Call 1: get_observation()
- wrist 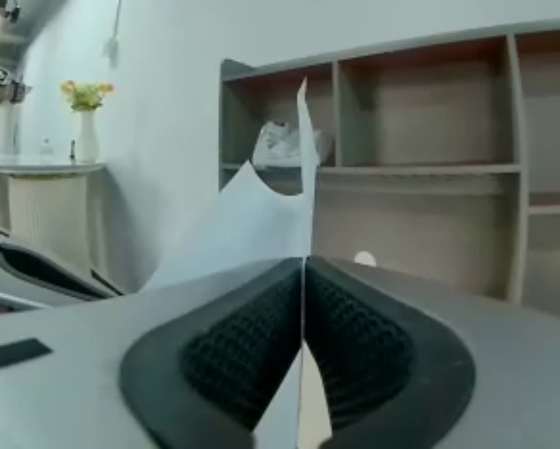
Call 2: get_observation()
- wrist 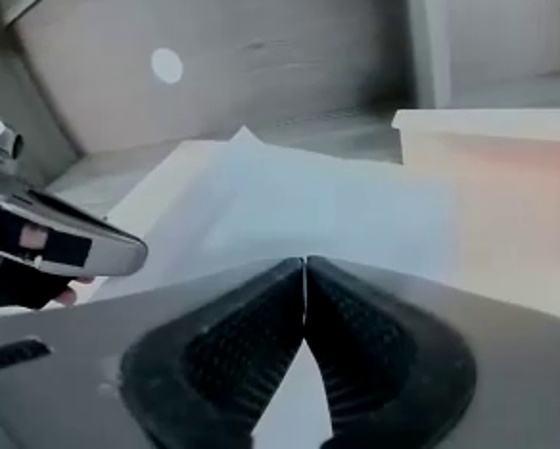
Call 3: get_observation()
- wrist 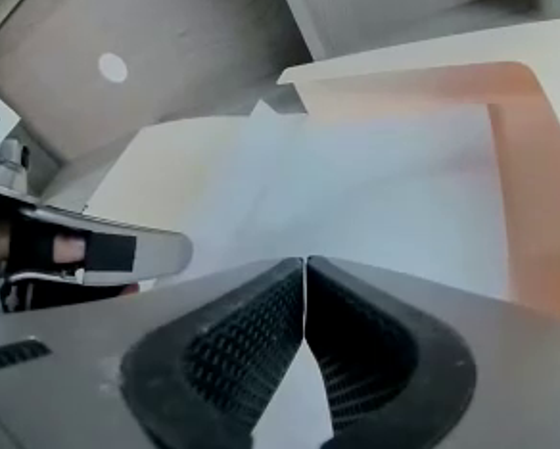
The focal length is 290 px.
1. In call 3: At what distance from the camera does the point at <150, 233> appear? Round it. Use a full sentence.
Along the camera's viewing axis, the point at <150, 233> is 16 centimeters out.
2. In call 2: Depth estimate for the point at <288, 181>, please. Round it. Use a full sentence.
The point at <288, 181> lies at roughly 26 centimeters from the camera.
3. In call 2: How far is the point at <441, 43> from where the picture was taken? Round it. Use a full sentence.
The z-distance from the camera to the point at <441, 43> is 14 centimeters.
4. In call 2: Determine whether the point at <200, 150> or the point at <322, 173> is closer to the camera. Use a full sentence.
In the depth comparison of the point at <200, 150> and the point at <322, 173>, the closer one is the point at <322, 173>.
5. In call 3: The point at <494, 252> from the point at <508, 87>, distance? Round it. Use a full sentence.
The distance from the point at <494, 252> to the point at <508, 87> is 10 centimeters.
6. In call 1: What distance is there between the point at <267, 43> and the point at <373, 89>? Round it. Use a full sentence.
A straight line from the point at <267, 43> to the point at <373, 89> would be 34 centimeters long.
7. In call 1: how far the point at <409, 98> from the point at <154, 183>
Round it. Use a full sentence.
distance from the point at <409, 98> to the point at <154, 183> is roughly 98 centimeters
